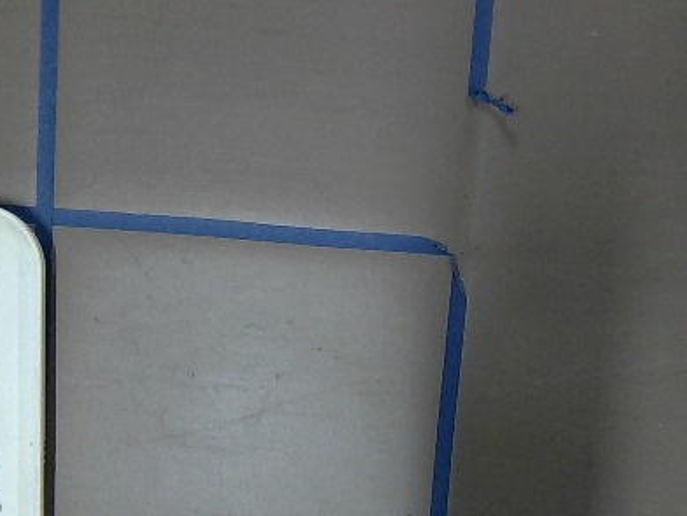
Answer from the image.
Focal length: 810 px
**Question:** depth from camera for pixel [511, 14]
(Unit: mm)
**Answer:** The depth is 452 mm.

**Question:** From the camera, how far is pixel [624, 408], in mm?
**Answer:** Estimated at 459 mm.

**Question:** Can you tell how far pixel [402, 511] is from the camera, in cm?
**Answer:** Maybe 47.5 cm.

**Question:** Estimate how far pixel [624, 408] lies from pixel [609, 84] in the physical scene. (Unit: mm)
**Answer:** About 186 mm.

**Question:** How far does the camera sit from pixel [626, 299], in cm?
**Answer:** Pixel [626, 299] sits about 45.5 cm away.

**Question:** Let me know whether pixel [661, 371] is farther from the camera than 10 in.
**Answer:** yes

